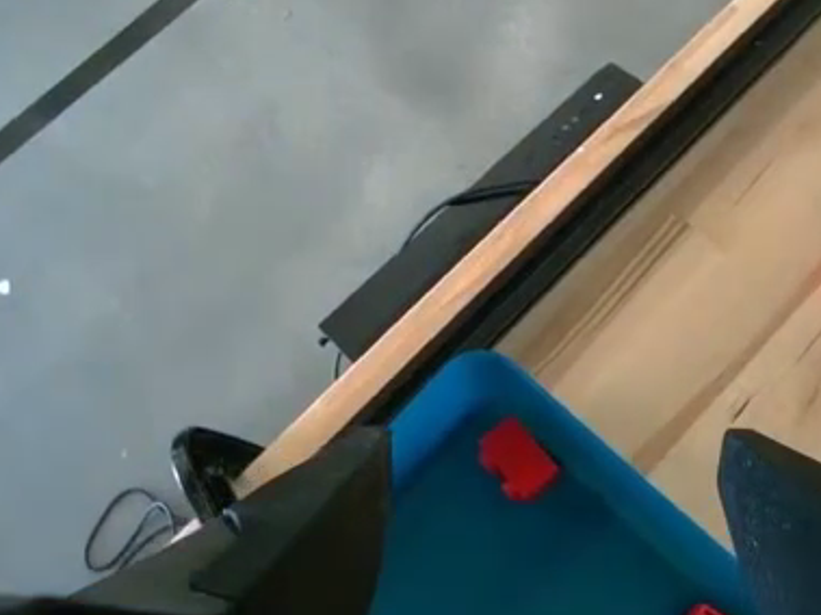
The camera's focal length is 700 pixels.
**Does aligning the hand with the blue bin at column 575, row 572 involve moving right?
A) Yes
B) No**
A

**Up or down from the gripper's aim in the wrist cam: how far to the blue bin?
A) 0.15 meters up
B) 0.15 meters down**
B

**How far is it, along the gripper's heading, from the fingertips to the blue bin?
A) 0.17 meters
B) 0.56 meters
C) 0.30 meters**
A

